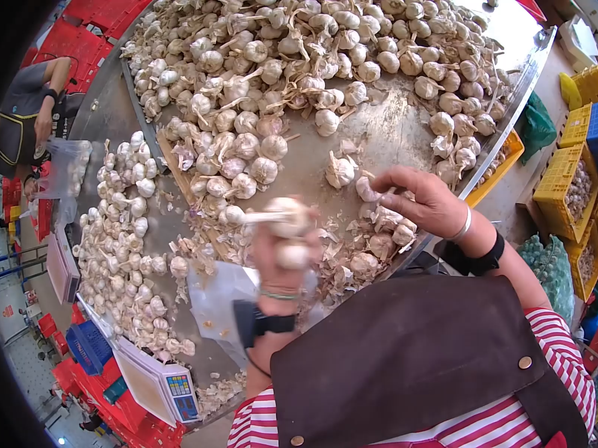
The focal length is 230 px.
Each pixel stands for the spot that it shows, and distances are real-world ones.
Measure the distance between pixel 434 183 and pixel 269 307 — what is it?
277 mm

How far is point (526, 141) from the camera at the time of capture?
0.82 meters

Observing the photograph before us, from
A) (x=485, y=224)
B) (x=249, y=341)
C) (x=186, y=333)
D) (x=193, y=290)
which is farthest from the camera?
(x=186, y=333)

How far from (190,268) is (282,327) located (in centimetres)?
30.2

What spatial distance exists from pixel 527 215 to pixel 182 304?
1840 mm

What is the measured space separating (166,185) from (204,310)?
1.096 feet

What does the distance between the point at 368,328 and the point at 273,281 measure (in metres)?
0.16

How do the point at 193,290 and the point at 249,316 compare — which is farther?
the point at 193,290

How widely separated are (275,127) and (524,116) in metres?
1.53

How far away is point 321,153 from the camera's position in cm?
43.8

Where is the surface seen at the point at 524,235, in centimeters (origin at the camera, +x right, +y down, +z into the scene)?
(149.3, 7.4, 97.2)

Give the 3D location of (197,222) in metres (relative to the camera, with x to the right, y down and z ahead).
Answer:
(-0.234, -0.003, 0.492)

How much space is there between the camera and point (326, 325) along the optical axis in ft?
0.79

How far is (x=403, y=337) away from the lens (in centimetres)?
17.7

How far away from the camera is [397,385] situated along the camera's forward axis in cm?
13.9

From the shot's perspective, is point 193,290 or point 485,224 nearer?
point 485,224

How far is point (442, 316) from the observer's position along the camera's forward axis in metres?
0.17

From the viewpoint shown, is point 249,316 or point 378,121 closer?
point 249,316

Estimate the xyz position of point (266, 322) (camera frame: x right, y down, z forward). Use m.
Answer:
(-0.051, 0.143, 0.312)

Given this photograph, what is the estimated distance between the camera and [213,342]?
0.56 meters

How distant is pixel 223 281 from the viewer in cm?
47.4

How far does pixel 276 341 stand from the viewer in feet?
1.03

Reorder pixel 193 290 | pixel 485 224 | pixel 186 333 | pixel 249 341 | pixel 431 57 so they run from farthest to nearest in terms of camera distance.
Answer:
1. pixel 186 333
2. pixel 193 290
3. pixel 431 57
4. pixel 249 341
5. pixel 485 224
